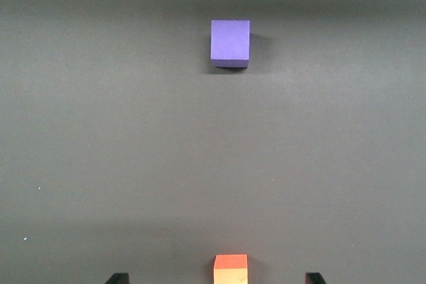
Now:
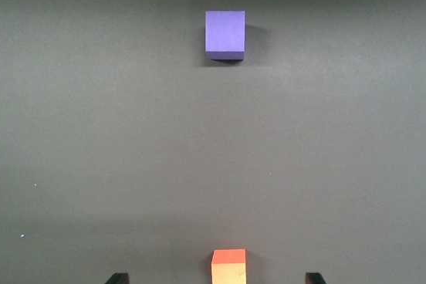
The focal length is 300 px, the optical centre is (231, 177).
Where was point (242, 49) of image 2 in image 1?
[247, 57]
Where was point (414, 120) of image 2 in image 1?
[415, 128]
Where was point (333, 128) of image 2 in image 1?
[335, 135]
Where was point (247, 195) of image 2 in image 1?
[249, 201]
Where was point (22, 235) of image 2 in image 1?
[25, 238]
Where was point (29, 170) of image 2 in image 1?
[34, 174]
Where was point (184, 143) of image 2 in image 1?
[188, 148]
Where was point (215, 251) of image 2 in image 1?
[217, 256]
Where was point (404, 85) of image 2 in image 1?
[405, 94]
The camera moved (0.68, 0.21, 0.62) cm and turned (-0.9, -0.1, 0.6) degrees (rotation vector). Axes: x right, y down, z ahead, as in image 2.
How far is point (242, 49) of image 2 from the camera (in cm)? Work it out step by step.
Same point in image 1: (247, 57)
Lens distortion: small
With the camera's turn undone = (247, 57) rotated by (0.9, 0.1, -0.6) degrees = (246, 51)
Disparity in x = 246 - 242 = 4 px, too small to triangulate
Depth ~ 47.0 cm
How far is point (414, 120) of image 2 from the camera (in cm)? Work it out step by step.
Same point in image 1: (415, 128)
Lens distortion: small
With the camera's turn undone = (415, 128) rotated by (0.9, 0.1, -0.6) degrees = (416, 121)
Disparity in x = 416 - 414 = 2 px, too small to triangulate
Depth ~ 53.0 cm
